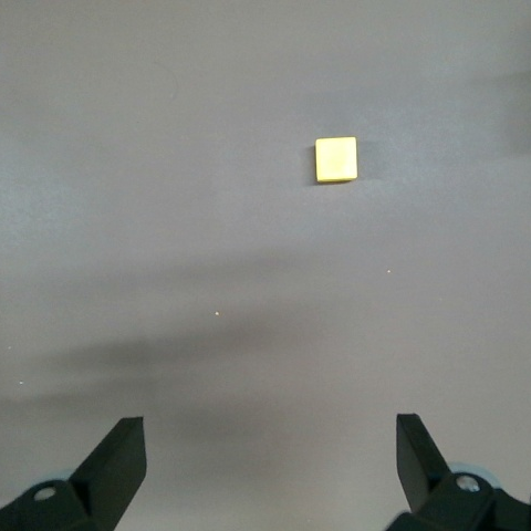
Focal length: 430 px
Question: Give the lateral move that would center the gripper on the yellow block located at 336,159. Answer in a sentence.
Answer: Laterally, the yellow block located at 336,159 lies away from the gripper tips by 0.059 m to the right.

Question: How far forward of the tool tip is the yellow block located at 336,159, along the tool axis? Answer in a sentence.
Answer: Depth-wise, along the approach, the yellow block located at 336,159 lies in front of the fingers by 0.370 m.

